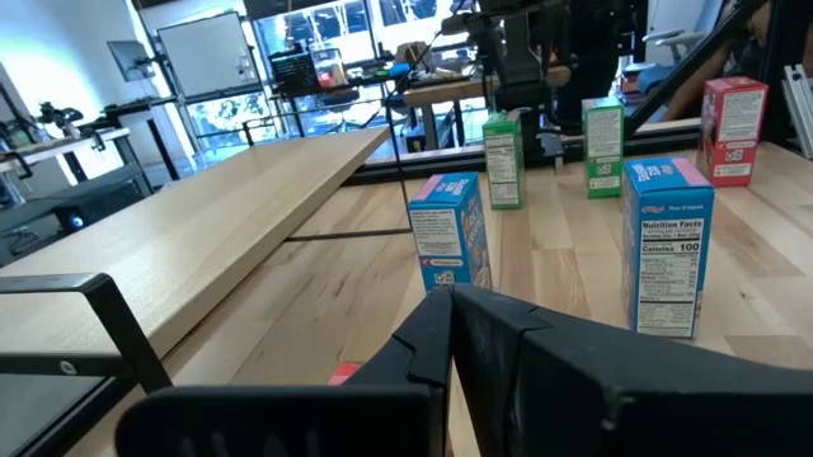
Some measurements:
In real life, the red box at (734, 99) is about 5 inches long.
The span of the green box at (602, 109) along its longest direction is 5 inches.
